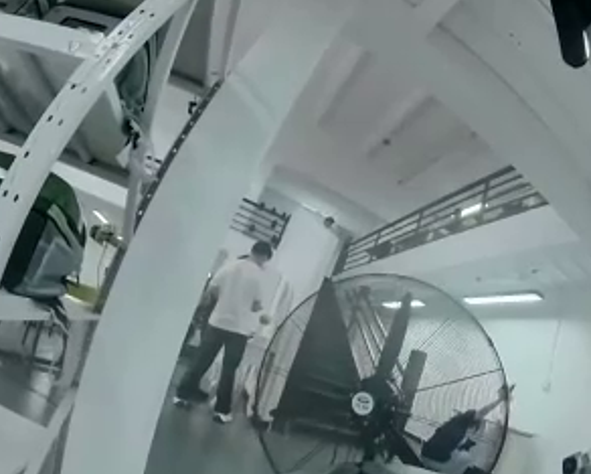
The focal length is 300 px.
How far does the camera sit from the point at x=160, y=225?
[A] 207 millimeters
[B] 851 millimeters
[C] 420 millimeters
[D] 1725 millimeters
B
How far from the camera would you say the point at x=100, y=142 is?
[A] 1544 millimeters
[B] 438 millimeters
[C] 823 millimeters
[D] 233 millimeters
C
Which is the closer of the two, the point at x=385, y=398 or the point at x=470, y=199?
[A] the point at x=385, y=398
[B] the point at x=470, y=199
A
